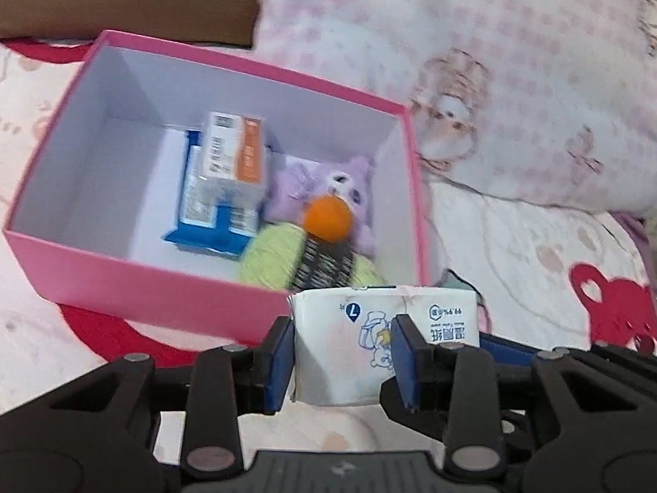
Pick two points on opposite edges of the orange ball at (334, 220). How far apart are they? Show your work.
Real size ~ 4.1 cm
Edges: (305, 210), (352, 226)
Apparent size = sqrt((352 - 305)**2 + (226 - 210)**2) = 50 px
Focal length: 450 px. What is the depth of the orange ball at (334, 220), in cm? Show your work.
Distance = focal length * real size / apparent size = 450 * 4.1 / 50 = 36.9 cm
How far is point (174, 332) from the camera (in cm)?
32.8
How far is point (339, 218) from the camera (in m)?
0.376
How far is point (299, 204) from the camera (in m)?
0.402
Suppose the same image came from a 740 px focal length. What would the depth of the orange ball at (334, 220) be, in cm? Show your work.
Distance = focal length * real size / apparent size = 740 * 4.1 / 50 = 60.7 cm
